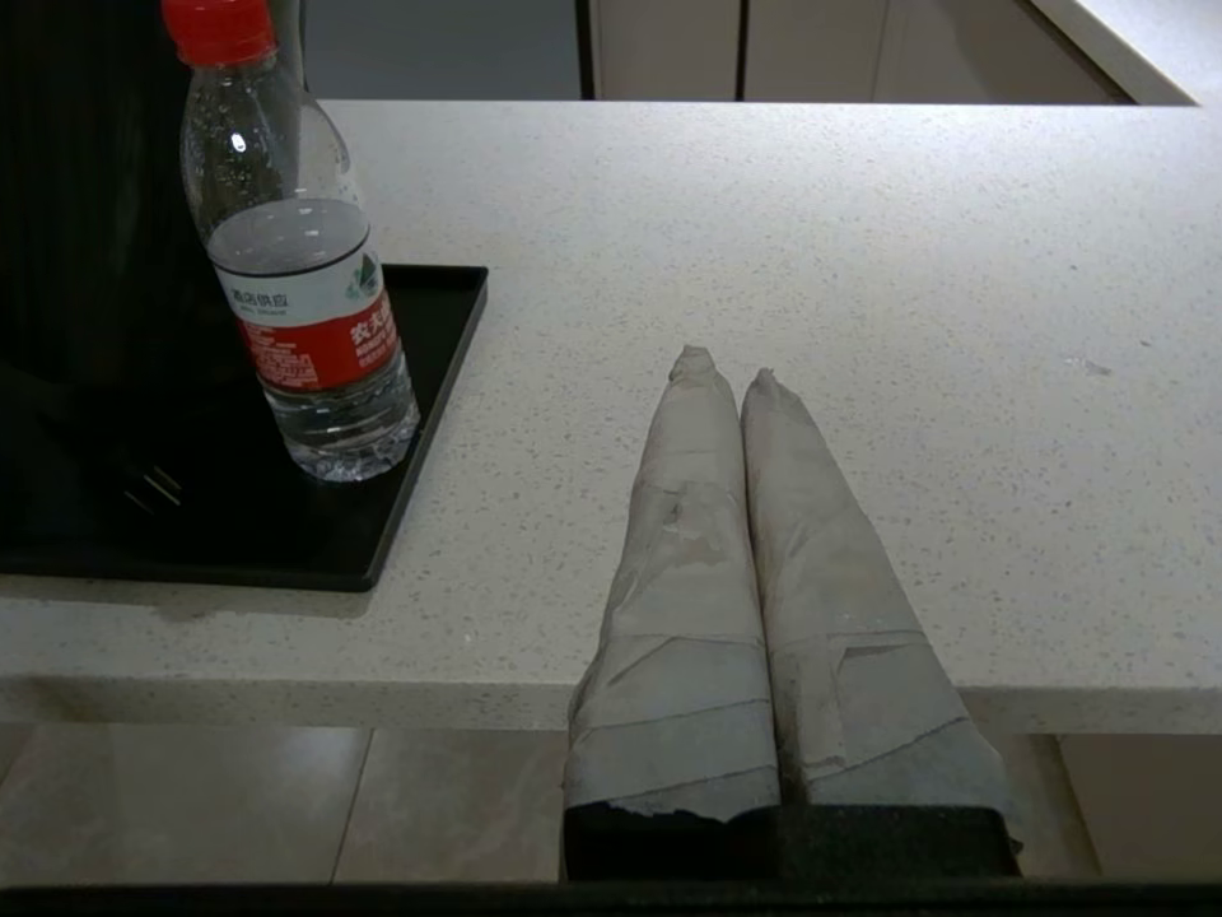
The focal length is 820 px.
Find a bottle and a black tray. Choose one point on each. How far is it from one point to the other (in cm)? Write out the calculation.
Bottle: at (275, 201), depth ≈ 30.9 cm
Black tray: at (4, 507), depth ≈ 39.0 cm
Difference in the image plane ≈ 20.8 cm
Depth difference = 39.0 - 30.9 = 8.1 cm
Straight-line distance = √(difference in the image plane² + depth difference²) = √(20.8² + 8.1²) = 22.3 cm
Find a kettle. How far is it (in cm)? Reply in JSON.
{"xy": [49, 110], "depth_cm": 32.3}
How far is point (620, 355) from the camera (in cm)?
48.0
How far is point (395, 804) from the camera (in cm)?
108.8
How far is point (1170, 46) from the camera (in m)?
0.88
